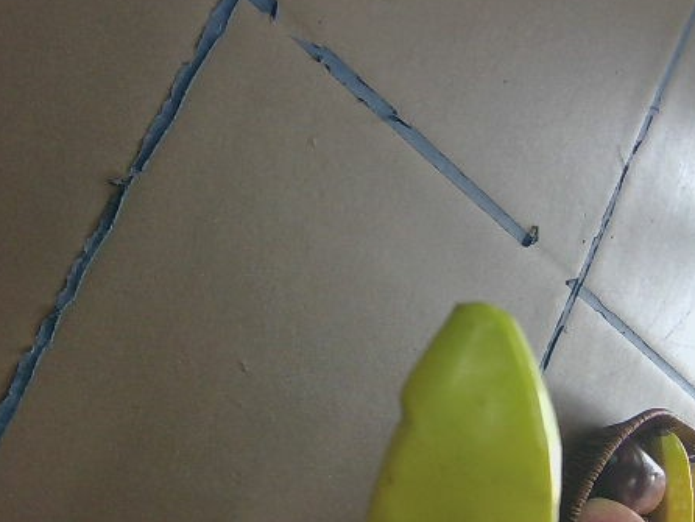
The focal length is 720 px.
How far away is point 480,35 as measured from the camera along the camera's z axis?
45.5cm

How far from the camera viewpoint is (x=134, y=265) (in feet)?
1.094

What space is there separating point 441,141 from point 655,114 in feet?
0.930

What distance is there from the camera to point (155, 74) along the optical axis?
1.046ft

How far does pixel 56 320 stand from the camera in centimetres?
31.5

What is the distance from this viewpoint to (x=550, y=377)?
60.6cm

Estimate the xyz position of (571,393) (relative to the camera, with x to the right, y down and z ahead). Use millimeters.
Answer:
(197, 117, 637)

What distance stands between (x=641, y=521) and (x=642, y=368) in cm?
17.5

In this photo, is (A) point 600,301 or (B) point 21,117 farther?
(A) point 600,301

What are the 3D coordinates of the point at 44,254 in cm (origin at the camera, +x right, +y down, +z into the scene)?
(-12.6, -0.3, 30.5)

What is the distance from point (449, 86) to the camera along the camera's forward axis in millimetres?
447

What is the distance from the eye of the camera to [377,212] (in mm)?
430

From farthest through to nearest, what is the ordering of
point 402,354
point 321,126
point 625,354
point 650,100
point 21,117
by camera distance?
1. point 625,354
2. point 650,100
3. point 402,354
4. point 321,126
5. point 21,117

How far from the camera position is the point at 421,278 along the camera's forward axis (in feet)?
1.538

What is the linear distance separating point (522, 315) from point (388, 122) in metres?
0.217

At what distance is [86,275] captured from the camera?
31.9cm

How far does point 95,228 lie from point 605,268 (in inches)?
18.07

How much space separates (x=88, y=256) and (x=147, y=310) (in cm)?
4.0

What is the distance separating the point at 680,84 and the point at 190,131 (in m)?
0.500

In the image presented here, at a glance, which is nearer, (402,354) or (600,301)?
(402,354)

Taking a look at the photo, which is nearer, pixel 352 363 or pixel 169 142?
pixel 169 142

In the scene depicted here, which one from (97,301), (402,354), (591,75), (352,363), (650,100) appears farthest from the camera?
(650,100)

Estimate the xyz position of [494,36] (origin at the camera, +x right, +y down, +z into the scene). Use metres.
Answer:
(0.095, -0.146, 0.464)
